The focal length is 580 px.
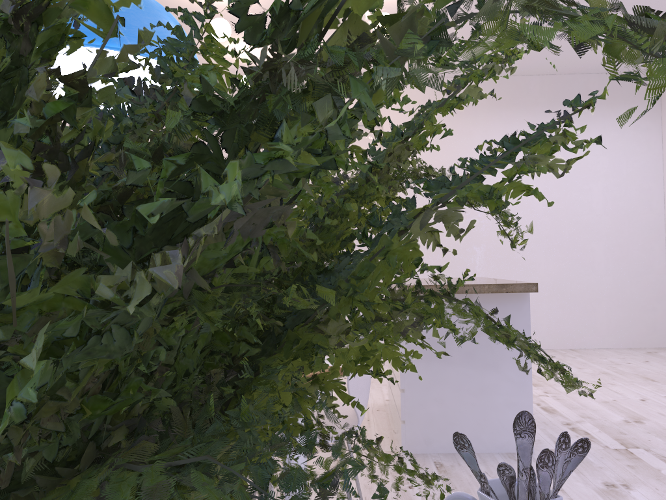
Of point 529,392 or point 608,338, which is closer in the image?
point 529,392

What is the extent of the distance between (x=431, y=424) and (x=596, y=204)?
4211mm

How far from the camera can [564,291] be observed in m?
6.12

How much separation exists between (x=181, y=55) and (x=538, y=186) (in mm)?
6345

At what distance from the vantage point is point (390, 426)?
11.0ft

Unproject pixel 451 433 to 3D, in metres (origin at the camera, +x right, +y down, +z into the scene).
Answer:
(0.59, 0.91, 2.87)

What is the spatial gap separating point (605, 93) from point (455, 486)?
251 cm

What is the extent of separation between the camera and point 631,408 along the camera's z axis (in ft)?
12.0

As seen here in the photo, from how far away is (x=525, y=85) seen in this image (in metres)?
6.19

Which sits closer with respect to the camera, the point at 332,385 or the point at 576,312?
the point at 332,385

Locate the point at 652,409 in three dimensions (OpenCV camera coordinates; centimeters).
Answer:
(201, 100, 363)

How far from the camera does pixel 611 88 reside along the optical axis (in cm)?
615

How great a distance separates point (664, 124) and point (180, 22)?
195 inches

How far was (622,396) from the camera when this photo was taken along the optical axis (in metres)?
3.97

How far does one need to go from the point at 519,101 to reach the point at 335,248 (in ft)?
21.2

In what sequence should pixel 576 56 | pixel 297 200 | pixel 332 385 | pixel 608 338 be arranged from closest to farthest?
pixel 297 200 → pixel 332 385 → pixel 576 56 → pixel 608 338

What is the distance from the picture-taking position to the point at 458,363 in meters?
2.88

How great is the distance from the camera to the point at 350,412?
200cm

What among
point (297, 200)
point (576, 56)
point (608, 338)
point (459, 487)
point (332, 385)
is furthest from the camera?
point (608, 338)

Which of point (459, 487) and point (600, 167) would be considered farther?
point (600, 167)

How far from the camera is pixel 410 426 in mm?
2876

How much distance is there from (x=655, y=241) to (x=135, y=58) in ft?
22.4

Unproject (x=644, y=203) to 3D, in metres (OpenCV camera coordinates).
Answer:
(3.31, -0.49, 6.11)
